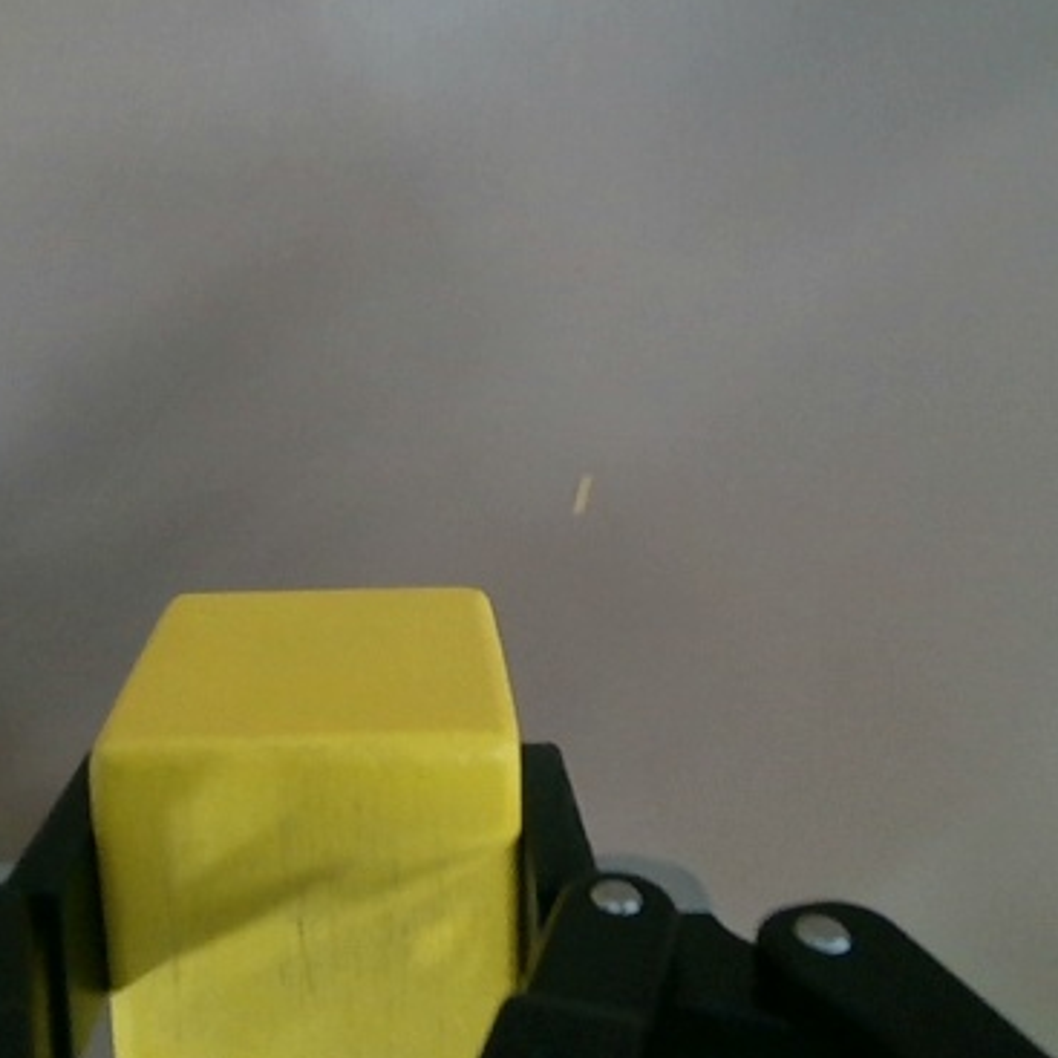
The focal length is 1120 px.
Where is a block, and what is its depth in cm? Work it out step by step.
Position in the image: (304, 776)
Edge pixels: (96, 833), (517, 833)
Size in pixels = 517 - 96 = 421 px
Physical size: about 5.0 cm
Depth = focal length * physical size / size in pixels = 1120 * 5.0 / 421 = 13.3 cm
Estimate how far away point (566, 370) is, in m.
0.392
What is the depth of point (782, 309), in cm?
38.8
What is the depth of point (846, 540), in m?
0.415
